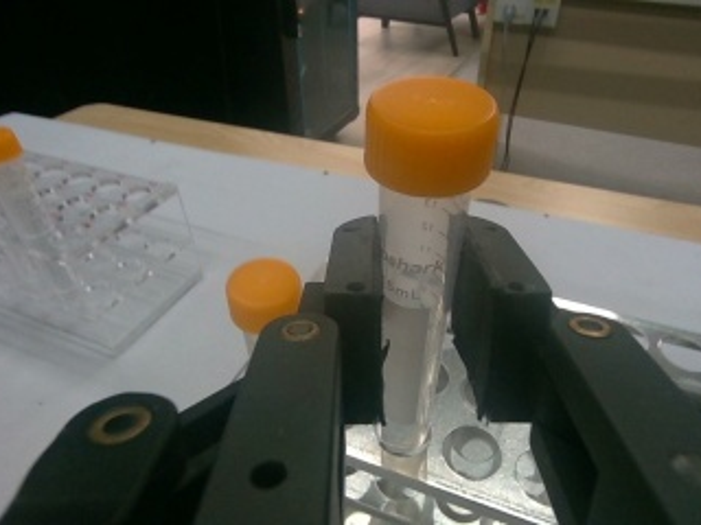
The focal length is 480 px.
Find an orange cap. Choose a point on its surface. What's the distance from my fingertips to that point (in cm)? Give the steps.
Where the fingertips would meet: at (420, 299), depth ≈ 11.2 cm
Orange cap: at (432, 114), depth ≈ 6.4 cm
Forward = object depth - fingertip depth = 6.4 - 11.2 = -4.8 cm
Right of the fingertips ≈ -0.2 cm
Down from the fingertips ≈ -2.8 cm
Total distance = sqrt(forward^2 + right^2 + down^2) = sqrt((-4.8)^2 + (-0.2)^2 + (-2.8)^2) = 5.6 cm
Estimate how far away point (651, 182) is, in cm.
184.8
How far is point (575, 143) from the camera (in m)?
2.110
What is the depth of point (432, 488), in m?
0.143
